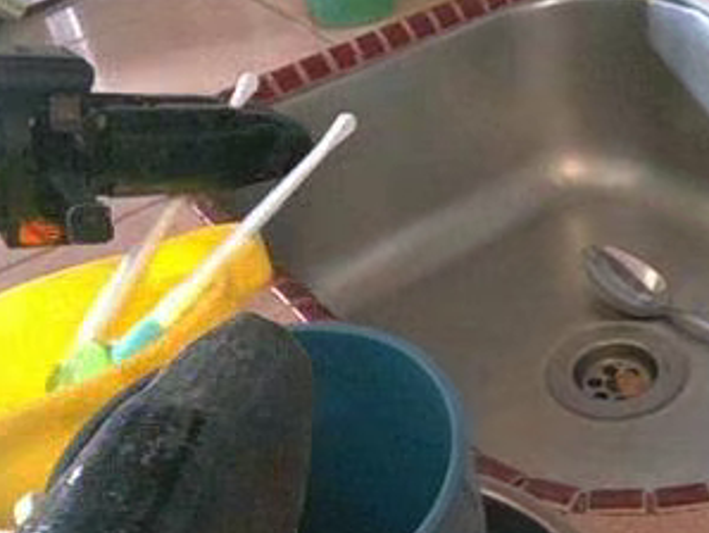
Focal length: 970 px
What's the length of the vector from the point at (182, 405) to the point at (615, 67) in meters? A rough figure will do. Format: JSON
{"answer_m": 0.61}

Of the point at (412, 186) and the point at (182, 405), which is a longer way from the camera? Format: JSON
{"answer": "point at (412, 186)"}

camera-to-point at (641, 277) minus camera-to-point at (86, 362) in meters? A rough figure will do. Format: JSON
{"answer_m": 0.27}

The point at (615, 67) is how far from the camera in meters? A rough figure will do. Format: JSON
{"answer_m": 0.64}

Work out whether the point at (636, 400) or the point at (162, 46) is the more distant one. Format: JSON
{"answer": "point at (162, 46)"}

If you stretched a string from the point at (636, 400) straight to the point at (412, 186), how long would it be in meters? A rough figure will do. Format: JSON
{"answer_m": 0.22}

